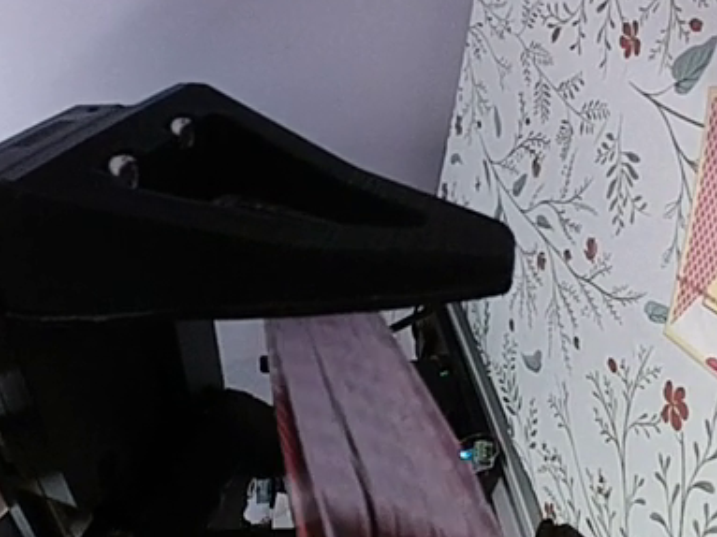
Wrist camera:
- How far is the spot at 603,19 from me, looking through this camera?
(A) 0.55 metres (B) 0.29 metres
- B
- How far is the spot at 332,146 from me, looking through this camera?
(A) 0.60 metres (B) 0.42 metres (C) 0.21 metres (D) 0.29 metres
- A
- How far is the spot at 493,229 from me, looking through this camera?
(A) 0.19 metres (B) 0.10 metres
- B
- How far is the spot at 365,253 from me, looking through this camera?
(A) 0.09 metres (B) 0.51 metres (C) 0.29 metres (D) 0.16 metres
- A
